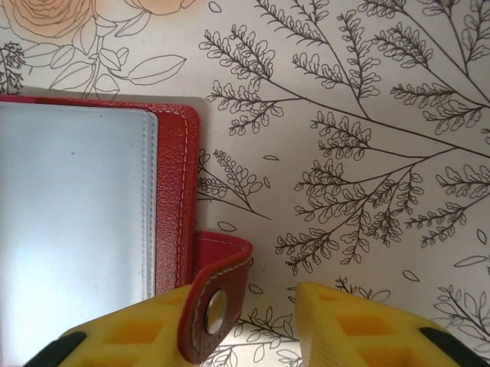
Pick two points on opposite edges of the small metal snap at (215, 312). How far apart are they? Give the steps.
Physical span ≈ 1.2 cm
Opposite edges: (210, 333), (221, 290)
Span in the image = sqrt((221 - 210)^2 + (333 - 290)^2) = 44 px
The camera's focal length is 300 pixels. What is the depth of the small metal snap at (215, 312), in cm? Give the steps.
Distance = focal length * physical span / span in the image = 300 * 1.2 / 44 = 8.2 cm
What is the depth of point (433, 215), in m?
0.091
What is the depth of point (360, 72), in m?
0.090
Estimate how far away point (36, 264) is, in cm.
11.0
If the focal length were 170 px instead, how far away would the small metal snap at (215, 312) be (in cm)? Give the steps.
Distance = focal length * physical span / span in the image = 170 * 1.2 / 44 = 4.6 cm
